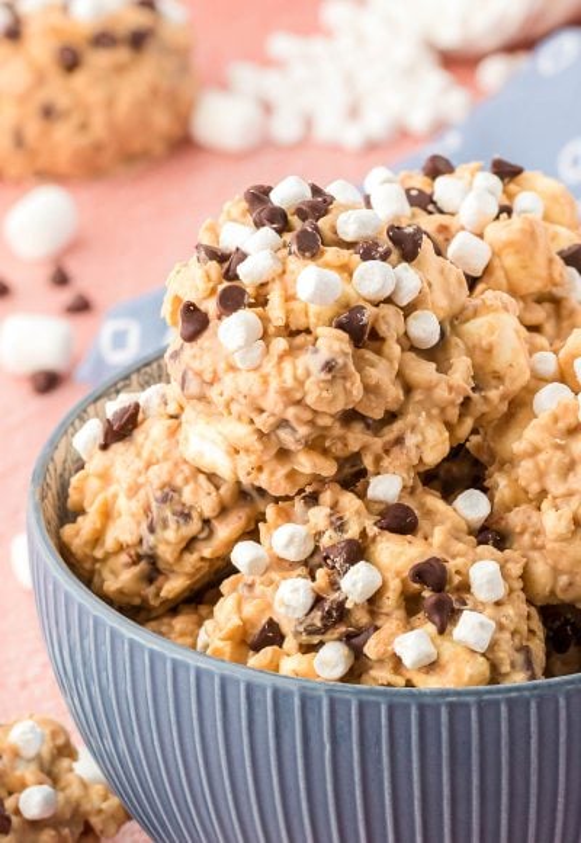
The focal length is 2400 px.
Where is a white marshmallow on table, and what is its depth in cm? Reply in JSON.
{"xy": [227, 121], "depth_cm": 51.5}
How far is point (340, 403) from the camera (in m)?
0.303
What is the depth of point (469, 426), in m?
0.312
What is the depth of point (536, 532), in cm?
30.7
